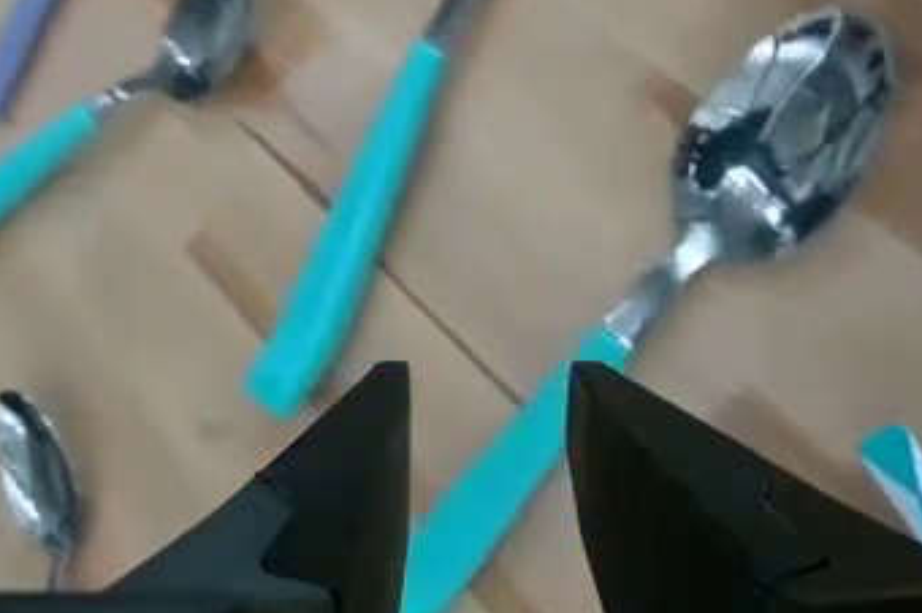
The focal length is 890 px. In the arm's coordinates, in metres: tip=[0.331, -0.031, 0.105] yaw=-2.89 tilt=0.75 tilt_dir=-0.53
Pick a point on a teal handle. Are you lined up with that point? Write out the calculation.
Teal handle: at (329, 291)
Going straight down, the gripper lands at: (733, 395)
Offset right in the picture ≈ -0.101 m
Offset up in the picture ≈ 0.027 m
Picture right, in the arm's axes = (cos(yaw), sin(yaw)) = (cos(-2.89), sin(-2.89)) = (-0.969, -0.249)
Picture up, in the arm's axes = (-sin(yaw), cos(yaw)) = (0.249, -0.969)
Move = offset right · picture right + offset up · picture up = -0.101 · (-0.969, -0.249) + 0.027 · (0.249, -0.969) = (0.105, -0.001) m
Target = tip + move = (0.331, -0.031) + (0.105, -0.001) = (0.436, -0.032) m
Length of the move = √(0.105² + (-0.001)²) = 0.105 m
Lined up (within 0.02 m)? 0.105 ≥ 0.02, so no
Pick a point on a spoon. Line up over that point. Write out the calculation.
Spoon: at (207, 33)
Going straight down, the gripper lands at: (733, 395)
Offset right in the picture ≈ -0.148 m
Offset up in the picture ≈ 0.109 m
Picture right, in the arm's axes = (cos(yaw), sin(yaw)) = (cos(-2.89), sin(-2.89)) = (-0.969, -0.249)
Picture up, in the arm's axes = (-sin(yaw), cos(yaw)) = (0.249, -0.969)
Move = offset right · picture right + offset up · picture up = -0.148 · (-0.969, -0.249) + 0.109 · (0.249, -0.969) = (0.171, -0.069) m
Target = tip + move = (0.331, -0.031) + (0.171, -0.069) = (0.502, -0.100) m
Length of the move = √(0.171² + (-0.069)²) = 0.184 m
Lined up to begin with (within 0.02 m)? 0.184 ≥ 0.02, so no
